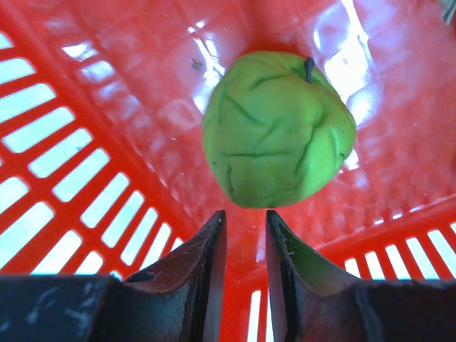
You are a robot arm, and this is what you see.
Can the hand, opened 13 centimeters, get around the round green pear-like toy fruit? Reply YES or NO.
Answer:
YES
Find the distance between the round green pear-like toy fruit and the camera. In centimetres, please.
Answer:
13.3
